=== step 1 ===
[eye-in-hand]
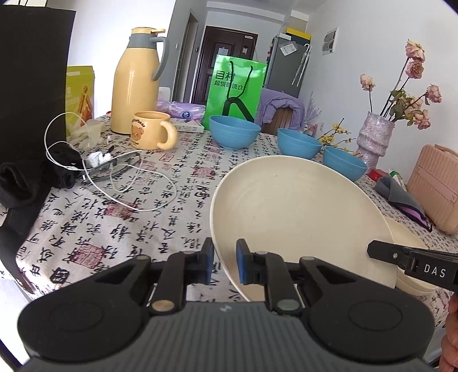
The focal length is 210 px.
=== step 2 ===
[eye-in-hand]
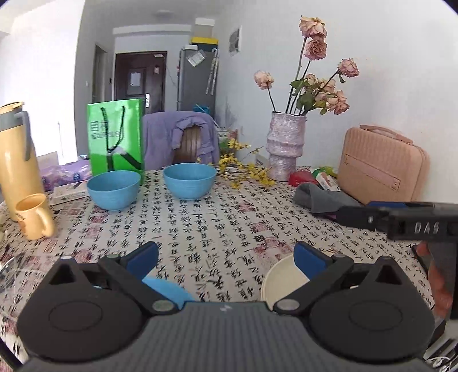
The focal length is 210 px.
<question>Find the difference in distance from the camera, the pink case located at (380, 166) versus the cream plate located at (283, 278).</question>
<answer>Approximately 20.0 centimetres</answer>
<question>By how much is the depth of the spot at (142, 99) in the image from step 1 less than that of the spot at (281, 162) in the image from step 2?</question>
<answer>21.7 centimetres</answer>
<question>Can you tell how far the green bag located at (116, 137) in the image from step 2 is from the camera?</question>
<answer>Approximately 56.7 centimetres</answer>
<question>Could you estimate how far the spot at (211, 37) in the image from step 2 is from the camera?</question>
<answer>Approximately 301.0 centimetres</answer>
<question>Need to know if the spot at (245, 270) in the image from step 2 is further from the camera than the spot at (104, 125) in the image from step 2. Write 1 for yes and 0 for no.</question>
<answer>0</answer>
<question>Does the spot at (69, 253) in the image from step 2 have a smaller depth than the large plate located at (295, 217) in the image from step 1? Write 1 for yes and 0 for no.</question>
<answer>0</answer>
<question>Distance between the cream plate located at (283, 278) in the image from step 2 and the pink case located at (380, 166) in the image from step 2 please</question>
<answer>Approximately 46.2 centimetres</answer>
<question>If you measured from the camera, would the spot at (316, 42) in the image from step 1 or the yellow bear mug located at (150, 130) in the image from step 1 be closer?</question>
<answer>The yellow bear mug located at (150, 130) in the image from step 1</answer>
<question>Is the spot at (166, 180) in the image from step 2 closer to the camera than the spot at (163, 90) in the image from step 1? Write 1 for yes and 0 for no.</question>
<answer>1</answer>
